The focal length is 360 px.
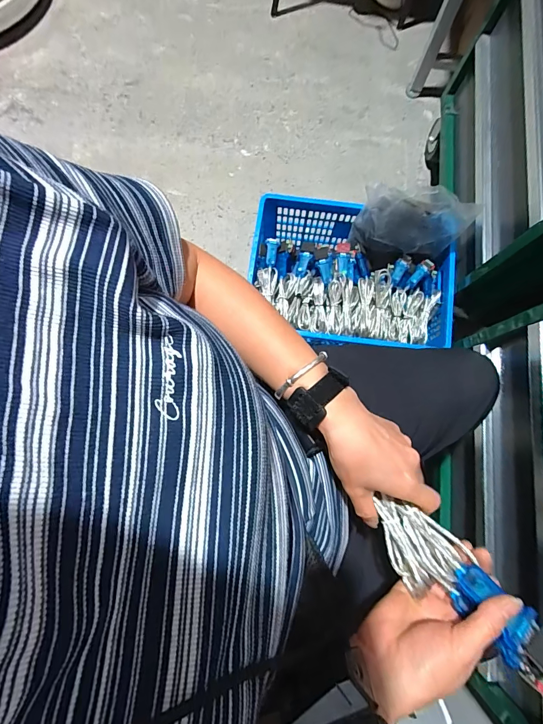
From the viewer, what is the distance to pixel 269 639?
0.707 feet

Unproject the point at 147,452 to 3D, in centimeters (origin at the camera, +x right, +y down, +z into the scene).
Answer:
(-6.2, 4.5, 18.1)

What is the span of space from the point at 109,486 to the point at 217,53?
1.656m

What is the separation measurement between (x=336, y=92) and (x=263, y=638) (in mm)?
1567

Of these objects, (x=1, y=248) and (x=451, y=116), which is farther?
(x=451, y=116)

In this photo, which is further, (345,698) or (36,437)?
(345,698)

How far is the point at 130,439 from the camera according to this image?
177mm

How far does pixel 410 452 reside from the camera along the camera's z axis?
338 millimetres

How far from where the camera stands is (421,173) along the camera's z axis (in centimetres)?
117.4

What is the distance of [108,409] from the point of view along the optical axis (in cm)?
17.5

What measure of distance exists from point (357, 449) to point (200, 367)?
178mm

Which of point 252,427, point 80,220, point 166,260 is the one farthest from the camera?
point 166,260

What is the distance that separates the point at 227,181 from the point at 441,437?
1.022 metres

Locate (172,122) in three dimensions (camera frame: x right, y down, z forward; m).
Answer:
(-0.338, -0.819, 1.237)

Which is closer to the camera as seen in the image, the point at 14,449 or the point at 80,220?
the point at 14,449

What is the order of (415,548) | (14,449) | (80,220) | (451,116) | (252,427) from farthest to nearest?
(451,116) → (415,548) → (252,427) → (80,220) → (14,449)

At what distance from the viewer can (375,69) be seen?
1.281 meters

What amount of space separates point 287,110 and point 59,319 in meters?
1.353

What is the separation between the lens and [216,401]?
0.205 metres

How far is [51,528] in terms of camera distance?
0.480 ft

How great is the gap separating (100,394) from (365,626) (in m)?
0.285

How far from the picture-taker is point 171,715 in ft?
0.510

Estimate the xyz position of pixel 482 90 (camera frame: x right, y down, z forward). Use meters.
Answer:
(0.545, -0.701, 0.937)
